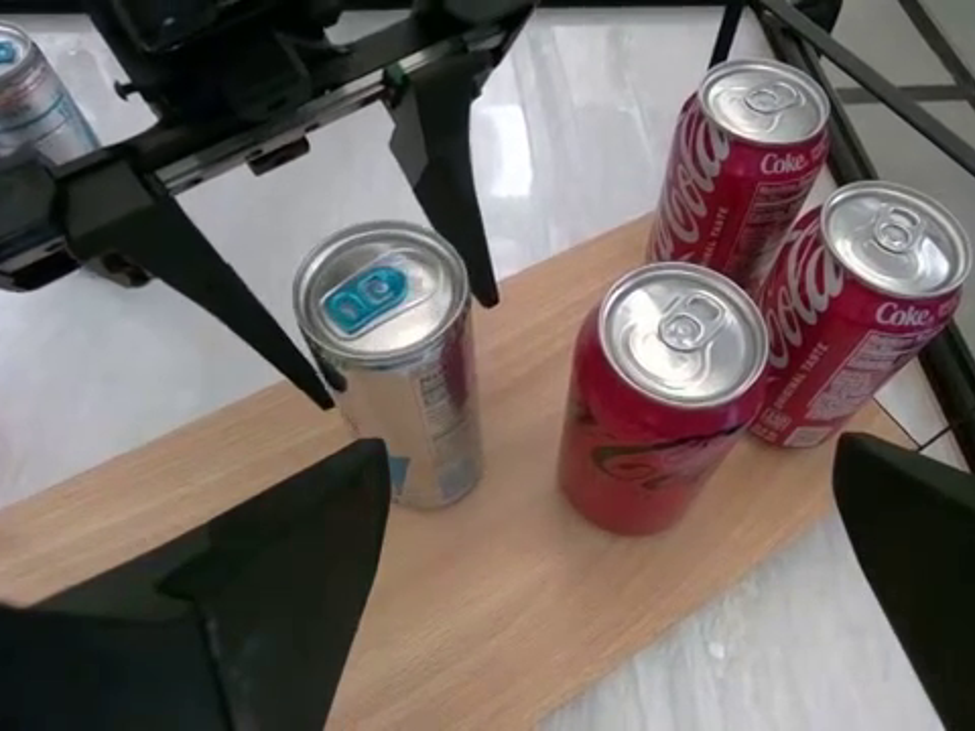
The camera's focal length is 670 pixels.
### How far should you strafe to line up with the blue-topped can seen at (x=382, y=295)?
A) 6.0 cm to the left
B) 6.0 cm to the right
A

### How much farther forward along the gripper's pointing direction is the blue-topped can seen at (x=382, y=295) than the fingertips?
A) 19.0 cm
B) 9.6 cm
B

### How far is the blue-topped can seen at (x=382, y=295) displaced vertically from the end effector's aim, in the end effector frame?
0.6 cm up.

